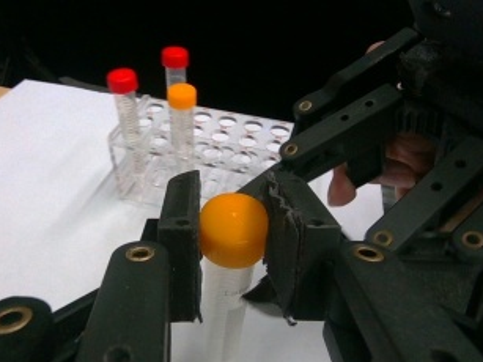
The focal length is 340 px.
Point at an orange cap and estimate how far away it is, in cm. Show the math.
Pixel: (232, 217)
Edges: (233, 194), (233, 268)
Size in pixels = 268 - 194 = 74 px
Actual size ≈ 2.0 cm
Distance from the camera = focal length × actual size / size in pixels = 340 × 2.0 / 74 = 9.2 cm
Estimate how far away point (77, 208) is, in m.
0.329
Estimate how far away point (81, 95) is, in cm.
48.4
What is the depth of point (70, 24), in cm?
111.4
